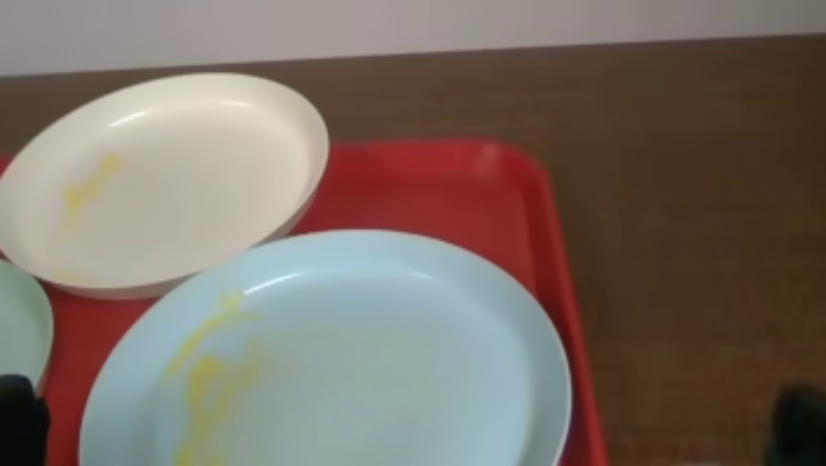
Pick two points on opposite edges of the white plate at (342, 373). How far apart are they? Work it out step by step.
Real span: about 18.6 cm
Opposite edges: (90, 398), (569, 398)
Span in pixels = 569 - 90 = 479 px
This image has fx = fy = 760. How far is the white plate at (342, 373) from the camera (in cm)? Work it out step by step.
Depth = focal length * real span / span in pixels = 760 * 18.6 / 479 = 29.5 cm
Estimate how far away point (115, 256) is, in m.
0.407
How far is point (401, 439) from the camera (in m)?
0.289
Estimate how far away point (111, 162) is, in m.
0.465
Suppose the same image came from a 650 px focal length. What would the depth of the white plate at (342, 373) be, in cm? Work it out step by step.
Depth = focal length * real span / span in pixels = 650 * 18.6 / 479 = 25.2 cm
